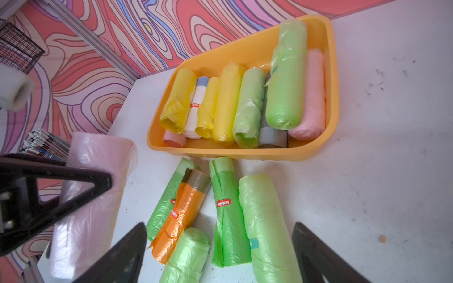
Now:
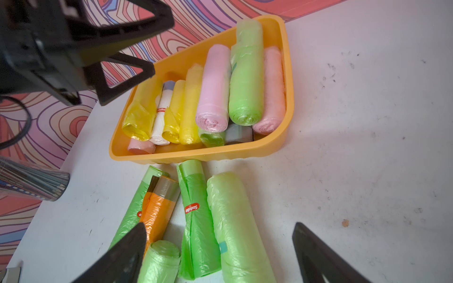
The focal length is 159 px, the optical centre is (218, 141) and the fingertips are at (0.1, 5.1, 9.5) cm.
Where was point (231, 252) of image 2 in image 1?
[262, 249]
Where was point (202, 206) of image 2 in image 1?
[234, 202]
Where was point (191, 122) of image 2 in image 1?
[225, 120]
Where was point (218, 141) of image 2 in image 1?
[250, 141]
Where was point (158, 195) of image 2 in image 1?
[192, 186]
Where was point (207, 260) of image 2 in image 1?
[237, 253]
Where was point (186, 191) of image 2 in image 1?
[218, 186]
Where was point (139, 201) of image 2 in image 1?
[172, 189]
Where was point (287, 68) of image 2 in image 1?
[332, 73]
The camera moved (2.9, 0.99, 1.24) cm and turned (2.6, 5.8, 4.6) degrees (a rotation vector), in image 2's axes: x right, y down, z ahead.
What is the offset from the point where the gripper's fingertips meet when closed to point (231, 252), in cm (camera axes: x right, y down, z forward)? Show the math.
In image 1: (262, 249)
Lens distortion: small
Corrected for the turn = (262, 249) rotated by (-2.6, -5.8, -4.6) degrees = (255, 254)
Shift in x = 255 − 231 = 24 px
Pixels from centre = 255 − 218 = 37 px
Depth = (focal length × move right − pixels from centre × move ahead) / shift = (159 × 2.9 − 37 × 1.24) / 24 = (461.1 − 45.88) / 24 = 415.22 / 24 = 17.3 cm
Right of the camera ≈ 1.4 cm
Down from the camera ≈ 11.4 cm
From the fingertips = (right, down, depth) − fingertips = (1.4, 11.4, 17.3) − (0.1, 5.1, 9.5) = (1.3, 6.3, 7.8) cm
Between the fingers? no
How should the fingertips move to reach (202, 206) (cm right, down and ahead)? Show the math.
In image 1: (234, 202)
Lens distortion: small
Corrected for the turn = (234, 202) rotated by (-2.6, -5.8, -4.6) degrees = (223, 209)
Shift in x = 223 − 202 = 21 px
Pixels from centre = 223 − 218 = 5 px
Depth = (focal length × move right − pixels from centre × move ahead) / shift = (159 × 2.9 − 5 × 1.24) / 21 = (461.1 − 6.2) / 21 = 454.9 / 21 = 21.7 cm
Right of the camera ≈ -2.2 cm
Down from the camera ≈ 8.3 cm
From the fingertips = (right, down, depth) − fingertips = (-2.2, 8.3, 21.7) − (0.1, 5.1, 9.5) = (-2.3, 3.2, 12.2) cm
Between the fingers? no
